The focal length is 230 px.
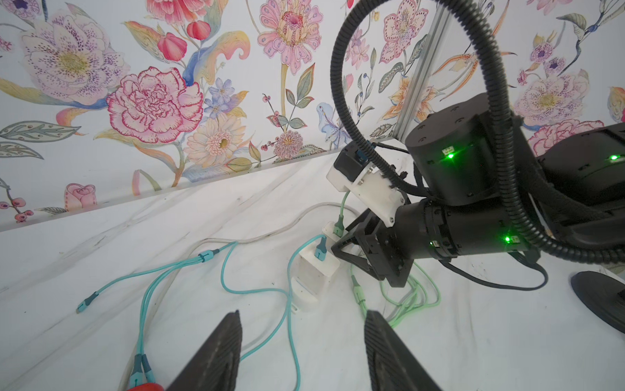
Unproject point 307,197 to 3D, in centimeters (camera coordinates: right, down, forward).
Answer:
(-1.2, 0.4, 52.9)

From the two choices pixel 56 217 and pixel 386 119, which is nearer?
pixel 56 217

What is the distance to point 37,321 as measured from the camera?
278mm

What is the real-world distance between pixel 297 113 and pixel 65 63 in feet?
1.393

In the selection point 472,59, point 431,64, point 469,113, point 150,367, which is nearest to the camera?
point 469,113

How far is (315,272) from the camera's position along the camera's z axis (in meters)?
0.303

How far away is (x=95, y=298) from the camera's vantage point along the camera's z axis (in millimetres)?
307

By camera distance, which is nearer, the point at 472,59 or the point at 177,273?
the point at 177,273

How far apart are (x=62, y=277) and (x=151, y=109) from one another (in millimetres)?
282

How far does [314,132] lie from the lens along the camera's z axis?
66.5cm

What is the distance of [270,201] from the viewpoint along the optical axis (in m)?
0.501

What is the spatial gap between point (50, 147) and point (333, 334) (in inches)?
20.58

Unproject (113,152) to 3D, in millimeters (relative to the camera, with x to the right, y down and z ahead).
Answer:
(-367, -74, 416)

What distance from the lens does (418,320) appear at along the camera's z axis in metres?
0.358

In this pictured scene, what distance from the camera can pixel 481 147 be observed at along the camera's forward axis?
0.163 metres

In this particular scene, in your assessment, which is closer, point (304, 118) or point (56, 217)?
point (56, 217)

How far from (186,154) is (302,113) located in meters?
0.296

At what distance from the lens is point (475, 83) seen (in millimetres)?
678

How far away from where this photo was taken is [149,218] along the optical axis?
1.377 ft

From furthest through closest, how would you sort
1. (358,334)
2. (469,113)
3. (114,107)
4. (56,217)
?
(56,217) → (114,107) → (358,334) → (469,113)

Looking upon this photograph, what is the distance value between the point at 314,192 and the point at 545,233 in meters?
0.413

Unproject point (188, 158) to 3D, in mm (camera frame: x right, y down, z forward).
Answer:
(-271, -76, 499)

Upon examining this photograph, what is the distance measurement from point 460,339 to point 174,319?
0.402m
